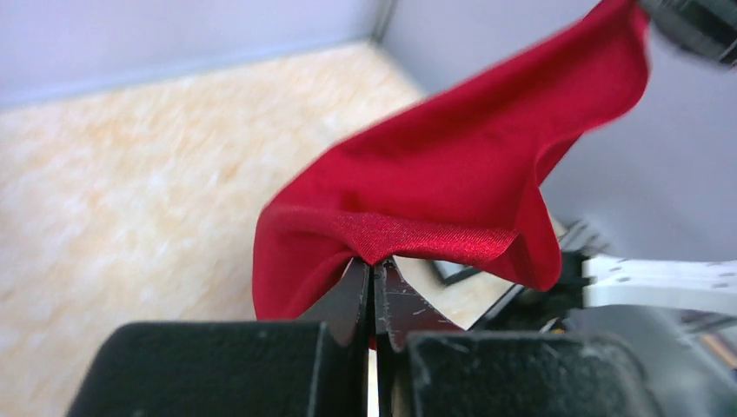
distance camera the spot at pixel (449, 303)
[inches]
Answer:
25 in.
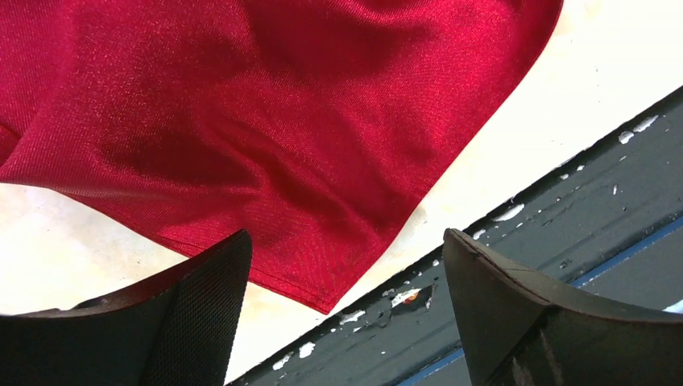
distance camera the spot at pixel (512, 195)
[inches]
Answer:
6 in.
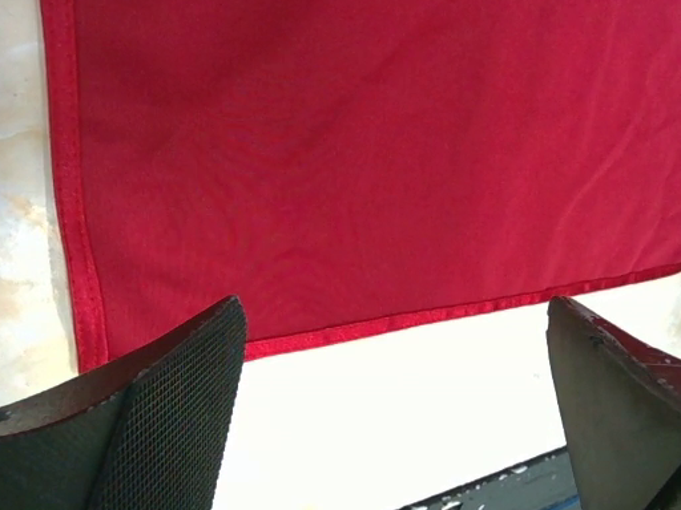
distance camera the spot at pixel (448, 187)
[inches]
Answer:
11 in.
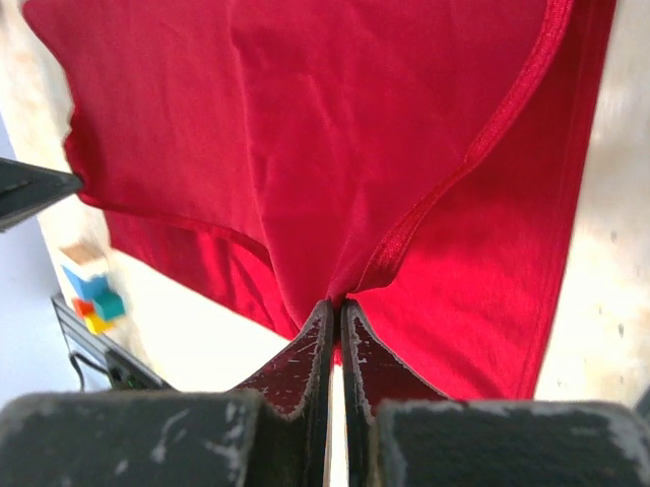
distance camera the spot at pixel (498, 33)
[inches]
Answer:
7 in.
